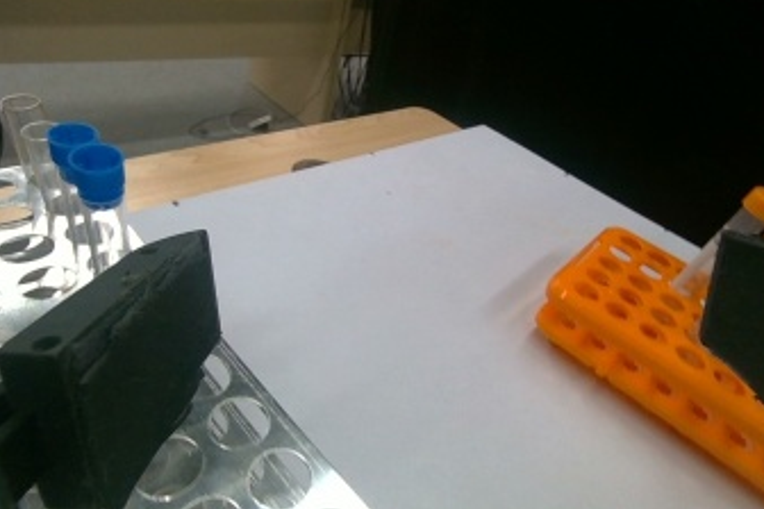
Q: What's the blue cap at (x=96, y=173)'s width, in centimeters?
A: 1.6 centimeters
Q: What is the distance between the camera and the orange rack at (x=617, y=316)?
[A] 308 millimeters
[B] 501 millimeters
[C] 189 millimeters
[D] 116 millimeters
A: A
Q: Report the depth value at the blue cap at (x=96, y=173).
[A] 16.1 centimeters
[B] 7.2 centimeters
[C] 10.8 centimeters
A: A
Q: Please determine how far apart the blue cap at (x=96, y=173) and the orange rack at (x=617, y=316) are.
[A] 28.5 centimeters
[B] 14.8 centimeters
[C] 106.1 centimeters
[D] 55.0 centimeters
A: A
